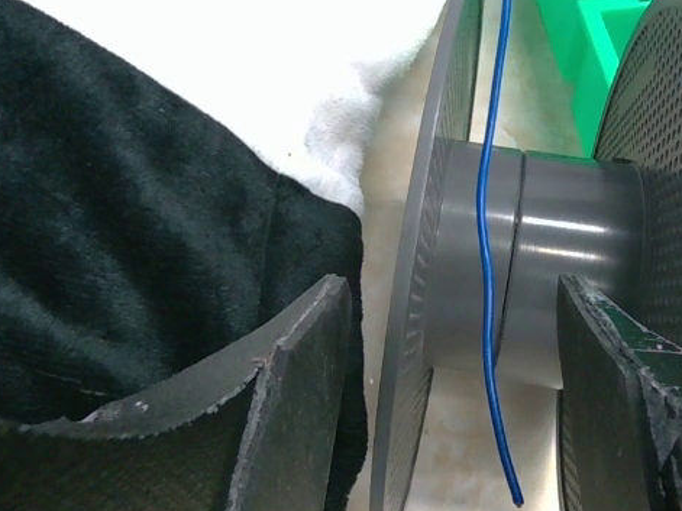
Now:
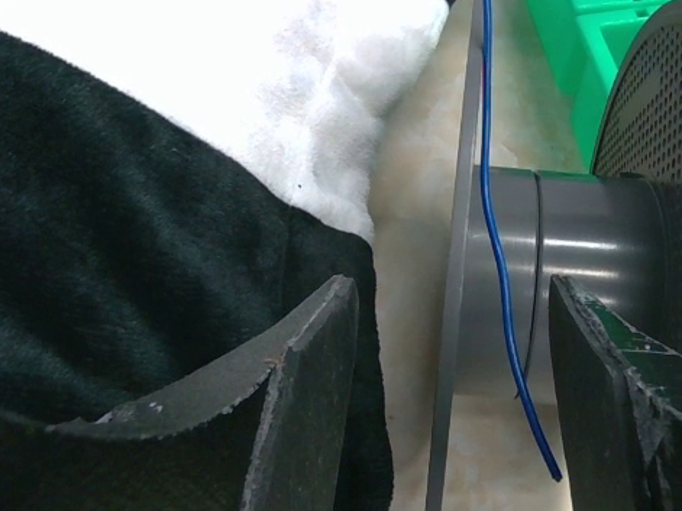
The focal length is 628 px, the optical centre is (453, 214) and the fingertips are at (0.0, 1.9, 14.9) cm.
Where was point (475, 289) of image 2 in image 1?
[452, 261]
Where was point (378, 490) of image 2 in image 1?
[350, 449]
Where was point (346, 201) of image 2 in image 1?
[337, 174]
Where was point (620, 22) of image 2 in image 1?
[621, 7]
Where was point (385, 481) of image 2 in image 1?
[358, 441]
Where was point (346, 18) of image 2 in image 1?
out of view
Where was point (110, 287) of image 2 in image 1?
[92, 238]
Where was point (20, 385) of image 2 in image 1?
out of view
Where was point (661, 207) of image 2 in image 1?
[644, 192]
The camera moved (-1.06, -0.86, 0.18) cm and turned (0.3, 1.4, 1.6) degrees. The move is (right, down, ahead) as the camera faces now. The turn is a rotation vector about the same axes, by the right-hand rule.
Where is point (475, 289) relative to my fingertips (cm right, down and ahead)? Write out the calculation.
Same point in image 1: (452, 261)
Lens distortion: small
Without the rotation = (452, 261) rotated by (-0.3, -1.4, -1.6) degrees = (438, 265)
Shift in x = 438 - 475 = -37 px
Pixels from centre = 438 - 453 = -15 px
Depth = (focal length · move right - pixels from centre · move ahead) / shift = (628 · (-1.06) - (-15) · 0.18) / (-37) = (-665.68 - (-2.7)) / (-37) = -662.98 / (-37) = 17.9 cm
Right of the camera = (x - centre x) · depth / focal length = (475 - 453) · 17.9 / 628 = 0.6 cm
Down from the camera = (y - centre y) · depth / focal length = (289 - 214) · 17.9 / 628 = 2.1 cm
From the fingertips = (right, down, depth) - fingertips = (0.6, 2.1, 17.9) - (0.0, 1.9, 14.9) = (0.6, 0.2, 3.0) cm
If I closed now, would that point be between the fingertips? no
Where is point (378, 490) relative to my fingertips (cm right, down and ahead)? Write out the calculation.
Same point in image 1: (350, 449)
Lens distortion: small
Without the rotation = (350, 449) rotated by (-0.3, -1.4, -1.6) degrees = (341, 457)
Shift in x = 341 - 378 = -37 px
Pixels from centre = 341 - 453 = -112 px
Depth = (focal length · move right - pixels from centre · move ahead) / shift = (628 · (-1.06) - (-112) · 0.18) / (-37) = (-665.68 - (-20.16)) / (-37) = -645.52 / (-37) = 17.4 cm
Right of the camera = (x - centre x) · depth / focal length = (378 - 453) · 17.4 / 628 = -2.1 cm
Down from the camera = (y - centre y) · depth / focal length = (490 - 214) · 17.4 / 628 = 7.6 cm
From the fingertips = (right, down, depth) - fingertips = (-2.1, 7.6, 17.4) - (0.0, 1.9, 14.9) = (-2.1, 5.7, 2.5) cm
If I closed now, would that point be between the fingertips? no
